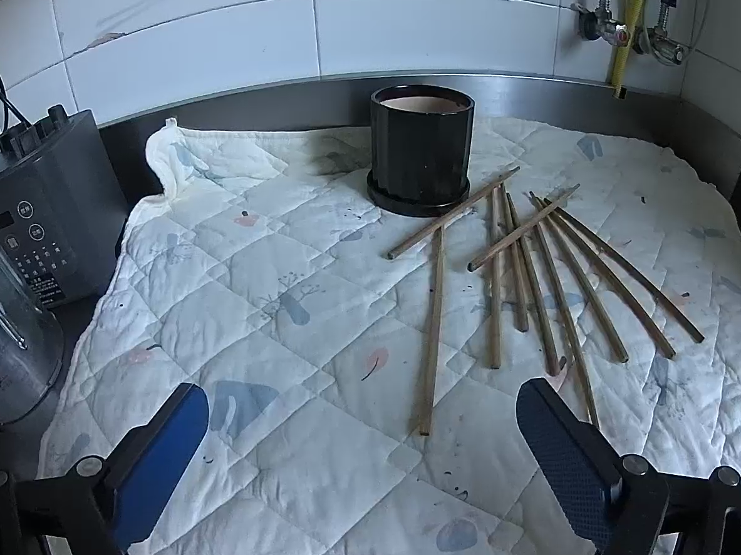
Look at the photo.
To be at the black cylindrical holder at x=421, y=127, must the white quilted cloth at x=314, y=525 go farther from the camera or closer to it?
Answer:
Farther
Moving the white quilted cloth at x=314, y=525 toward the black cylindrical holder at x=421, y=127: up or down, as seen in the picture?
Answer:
Up
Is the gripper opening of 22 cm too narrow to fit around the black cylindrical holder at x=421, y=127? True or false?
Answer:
False
